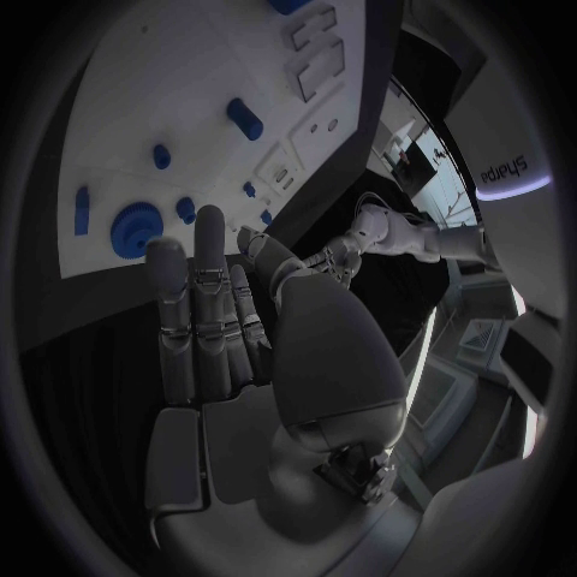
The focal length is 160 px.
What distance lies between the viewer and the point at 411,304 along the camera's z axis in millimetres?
1087

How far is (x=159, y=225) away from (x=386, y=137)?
5.699 feet

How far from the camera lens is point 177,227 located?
174 mm

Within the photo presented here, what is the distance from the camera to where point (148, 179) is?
0.09 m

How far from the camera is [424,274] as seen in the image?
1.09 metres

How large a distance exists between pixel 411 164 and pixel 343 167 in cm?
157.1

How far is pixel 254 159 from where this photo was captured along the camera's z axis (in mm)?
182

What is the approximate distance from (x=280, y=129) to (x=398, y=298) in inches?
50.52

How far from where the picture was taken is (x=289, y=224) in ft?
1.56

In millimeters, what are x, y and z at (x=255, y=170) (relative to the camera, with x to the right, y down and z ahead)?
(-38, -131, 200)

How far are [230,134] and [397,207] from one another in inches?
62.12

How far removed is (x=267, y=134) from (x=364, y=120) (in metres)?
0.27

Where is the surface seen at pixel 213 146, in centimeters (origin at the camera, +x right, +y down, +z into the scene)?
(-6.4, -10.5, 11.9)

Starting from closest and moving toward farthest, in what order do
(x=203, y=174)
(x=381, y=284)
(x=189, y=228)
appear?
(x=203, y=174) < (x=189, y=228) < (x=381, y=284)

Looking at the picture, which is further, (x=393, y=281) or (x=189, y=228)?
(x=393, y=281)

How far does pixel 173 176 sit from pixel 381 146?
1755 millimetres

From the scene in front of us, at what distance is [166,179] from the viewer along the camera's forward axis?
10.6 cm

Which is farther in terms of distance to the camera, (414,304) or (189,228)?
(414,304)

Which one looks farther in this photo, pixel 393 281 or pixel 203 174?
pixel 393 281

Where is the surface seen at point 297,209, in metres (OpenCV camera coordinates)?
(0.040, -0.177, 0.433)

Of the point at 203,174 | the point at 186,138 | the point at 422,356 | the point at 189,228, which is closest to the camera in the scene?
the point at 186,138

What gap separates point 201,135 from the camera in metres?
0.10

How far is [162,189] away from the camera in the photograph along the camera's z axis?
4.73 inches
